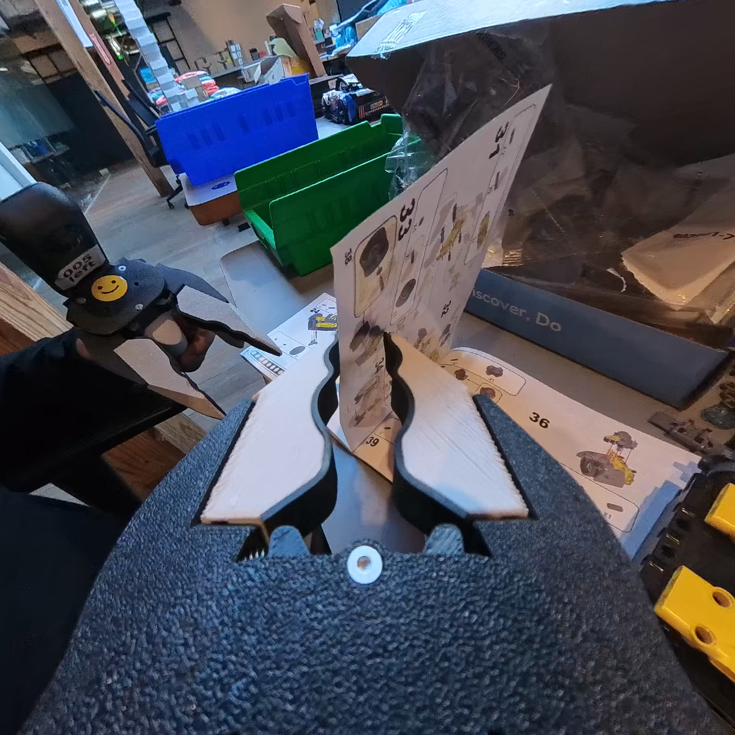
The depth at the spot at pixel (40, 639) is 7 inches.
The spot at pixel (141, 557) and the spot at pixel (691, 358) sit about 10 inches from each other.
The spot at pixel (460, 48) lies at roughly 9 inches from the camera.
